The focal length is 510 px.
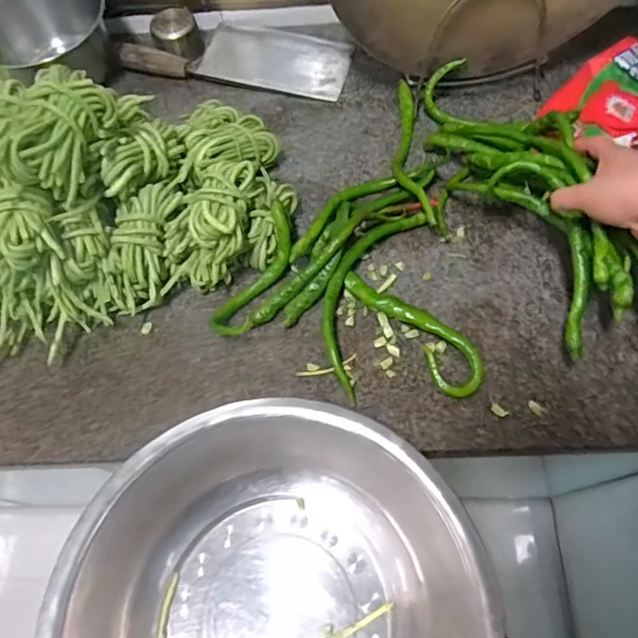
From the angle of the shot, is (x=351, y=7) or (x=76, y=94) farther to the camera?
(x=351, y=7)

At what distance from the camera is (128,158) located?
0.494m

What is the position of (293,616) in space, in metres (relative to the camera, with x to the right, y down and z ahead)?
(-0.022, 0.257, 0.440)

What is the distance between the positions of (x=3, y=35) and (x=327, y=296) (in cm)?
53.8

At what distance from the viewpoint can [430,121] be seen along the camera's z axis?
63.5 cm

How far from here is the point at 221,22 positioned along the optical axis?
0.719m

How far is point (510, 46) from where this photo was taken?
60.9 cm

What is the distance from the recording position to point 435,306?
53.6 centimetres

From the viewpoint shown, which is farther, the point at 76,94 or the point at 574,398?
the point at 574,398

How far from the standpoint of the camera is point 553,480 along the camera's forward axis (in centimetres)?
114.0

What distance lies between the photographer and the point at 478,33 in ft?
1.945

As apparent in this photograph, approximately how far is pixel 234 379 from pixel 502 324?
0.278 meters

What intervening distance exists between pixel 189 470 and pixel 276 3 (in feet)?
2.090

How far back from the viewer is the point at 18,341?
20.68 inches

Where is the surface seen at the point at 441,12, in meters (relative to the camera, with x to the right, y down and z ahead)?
(0.134, -0.335, 0.557)

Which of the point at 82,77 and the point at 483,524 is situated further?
the point at 483,524

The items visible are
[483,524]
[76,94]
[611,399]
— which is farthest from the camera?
[483,524]

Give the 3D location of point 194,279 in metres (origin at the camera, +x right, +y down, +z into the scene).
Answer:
(-0.129, -0.041, 0.528)

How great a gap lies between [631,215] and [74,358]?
0.533 meters

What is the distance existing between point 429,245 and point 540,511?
857 mm

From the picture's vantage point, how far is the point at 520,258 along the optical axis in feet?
1.822

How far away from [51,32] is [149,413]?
1.741ft

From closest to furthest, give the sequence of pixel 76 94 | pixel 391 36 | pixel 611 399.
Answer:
pixel 76 94
pixel 611 399
pixel 391 36
